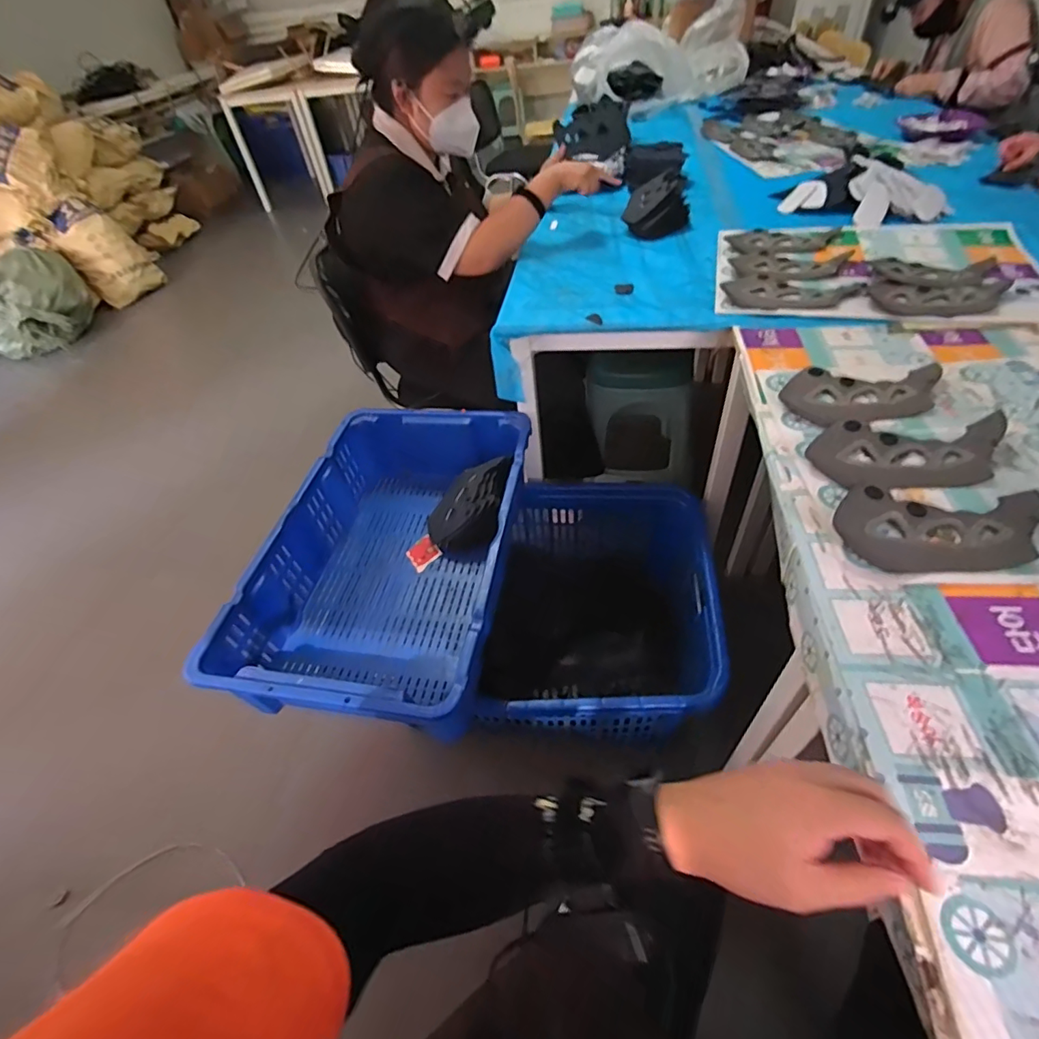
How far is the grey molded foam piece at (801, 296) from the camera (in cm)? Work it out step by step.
Edges: (721, 288), (862, 294)
Physical size ≈ 25.0 cm
Apparent size = √((862 − 721)² + (294 − 288)²) = 141 px
Focal length ≈ 510 px
Depth = focal length × physical size / apparent size = 510 × 25.0 / 141 = 90.4 cm
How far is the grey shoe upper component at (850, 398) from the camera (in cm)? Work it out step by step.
Edges: (779, 398), (933, 393)
Physical size ≈ 21.2 cm
Apparent size = √((933 − 779)² + (398 − 393)²) = 154 px
Depth = focal length × physical size / apparent size = 510 × 21.2 / 154 = 70.2 cm
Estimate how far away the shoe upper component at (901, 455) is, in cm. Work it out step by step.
Edges: (805, 454), (1001, 441)
Physical size ≈ 23.4 cm
Apparent size = √((1001 − 805)² + (454 − 441)²) = 196 px
Depth = focal length × physical size / apparent size = 510 × 23.4 / 196 = 60.9 cm
